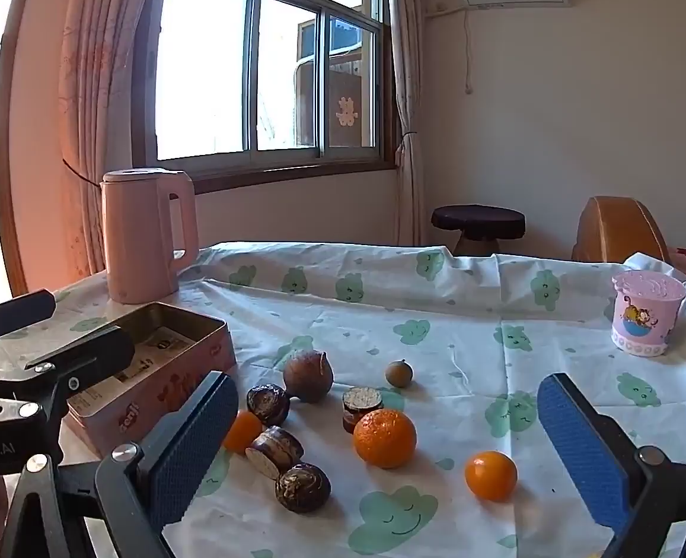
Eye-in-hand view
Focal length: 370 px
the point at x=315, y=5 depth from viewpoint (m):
1.6
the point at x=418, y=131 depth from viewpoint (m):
2.4
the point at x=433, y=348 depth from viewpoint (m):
0.4
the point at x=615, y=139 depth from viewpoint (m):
1.8
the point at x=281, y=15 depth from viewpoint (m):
1.6
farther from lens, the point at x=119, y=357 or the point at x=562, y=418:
point at x=119, y=357
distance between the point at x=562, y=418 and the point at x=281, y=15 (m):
2.1
